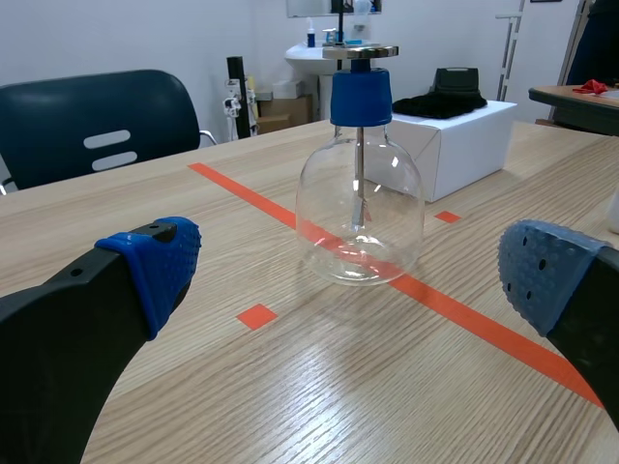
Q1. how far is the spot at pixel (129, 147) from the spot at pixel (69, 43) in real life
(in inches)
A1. Around 53.2 in, point to point.

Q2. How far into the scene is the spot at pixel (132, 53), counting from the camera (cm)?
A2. 190.7 cm, roughly.

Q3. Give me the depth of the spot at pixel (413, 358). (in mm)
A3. Somewhere near 223 mm.

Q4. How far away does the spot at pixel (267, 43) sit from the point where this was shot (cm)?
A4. Around 259.6 cm.

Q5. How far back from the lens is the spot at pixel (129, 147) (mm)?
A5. That's 818 mm.

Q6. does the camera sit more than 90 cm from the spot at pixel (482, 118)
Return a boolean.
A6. false

